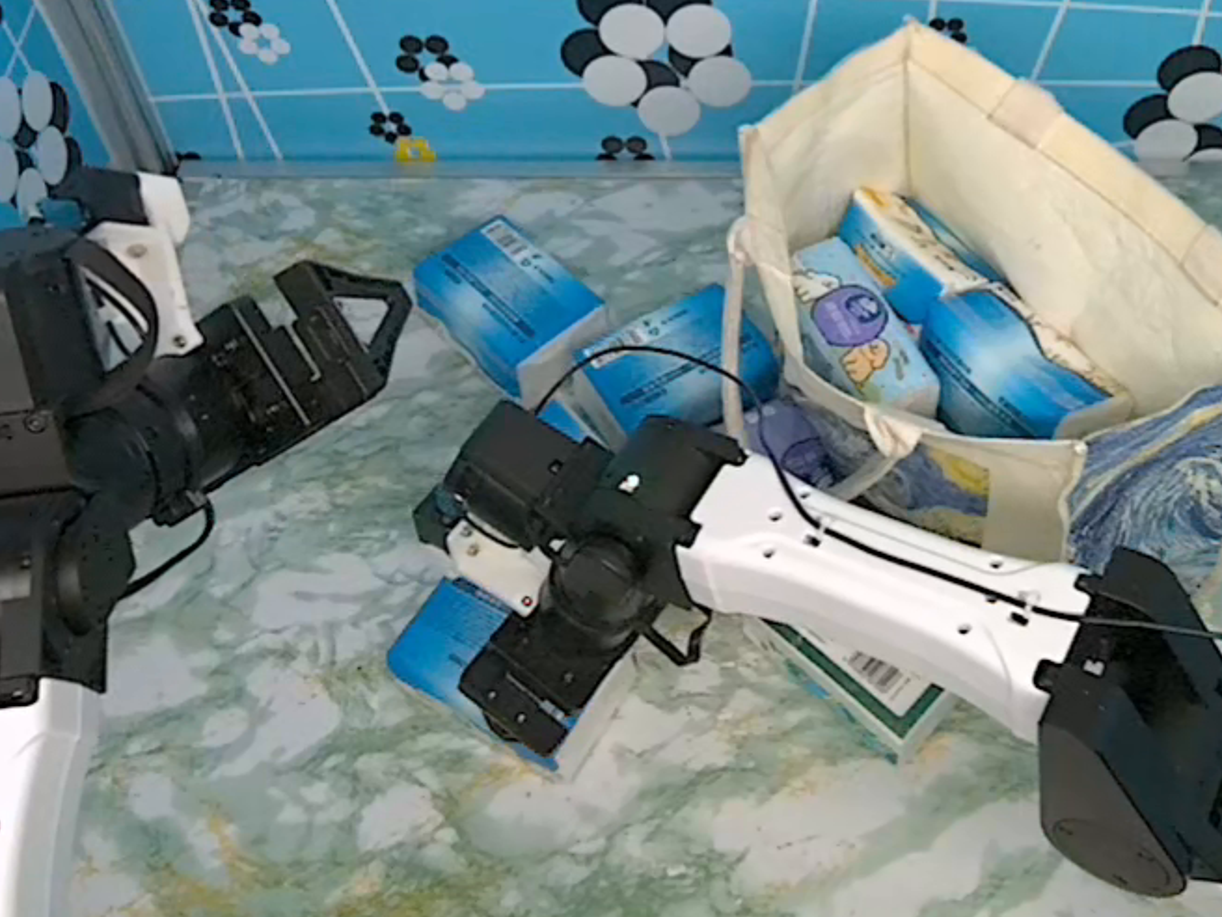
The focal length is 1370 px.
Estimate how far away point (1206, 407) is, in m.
0.733
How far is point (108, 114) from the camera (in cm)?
119.3
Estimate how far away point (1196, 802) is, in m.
0.583
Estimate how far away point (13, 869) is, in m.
0.406
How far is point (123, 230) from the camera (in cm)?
58.9
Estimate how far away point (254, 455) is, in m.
0.592
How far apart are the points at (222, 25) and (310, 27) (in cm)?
7.5
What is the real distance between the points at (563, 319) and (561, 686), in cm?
34.0
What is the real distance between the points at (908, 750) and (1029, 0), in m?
0.609
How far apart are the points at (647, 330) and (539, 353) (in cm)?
8.3
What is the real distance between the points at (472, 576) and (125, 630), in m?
0.326
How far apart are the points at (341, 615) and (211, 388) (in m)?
0.432
